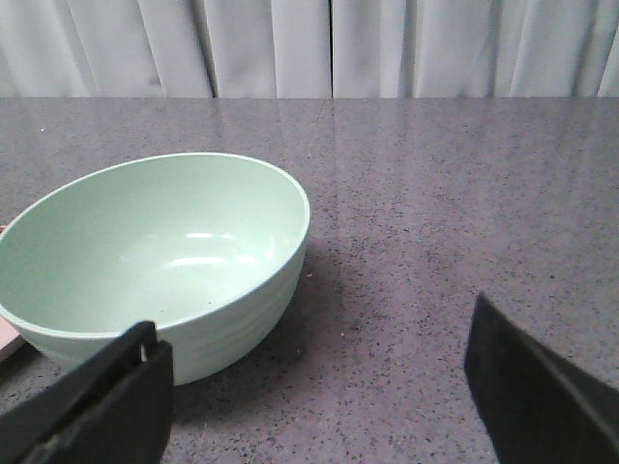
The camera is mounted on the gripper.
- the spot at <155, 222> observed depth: 395 mm
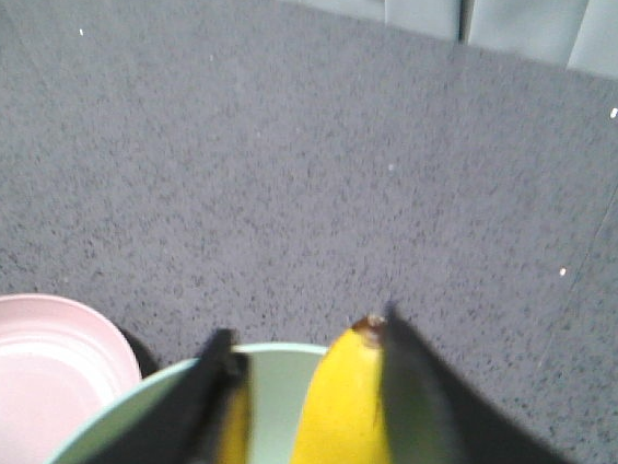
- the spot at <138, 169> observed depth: 465 mm
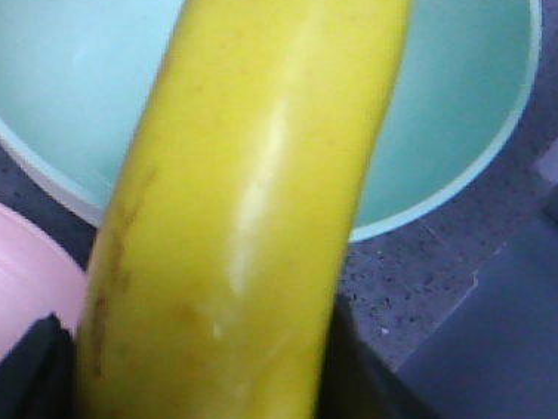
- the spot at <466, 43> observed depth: 267 mm
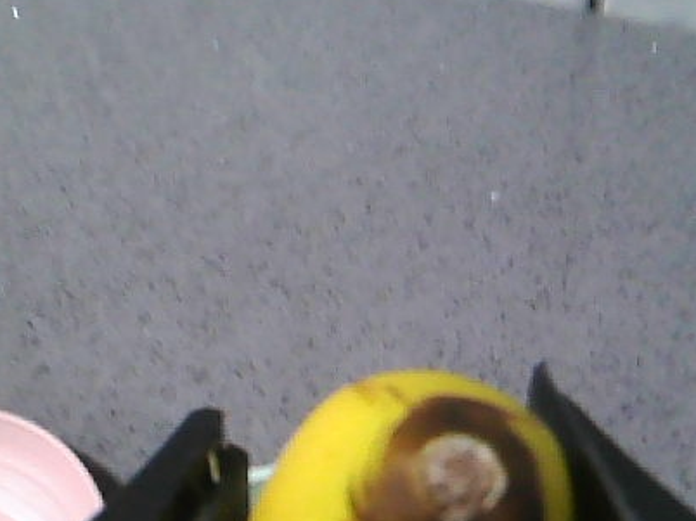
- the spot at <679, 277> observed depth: 398 mm
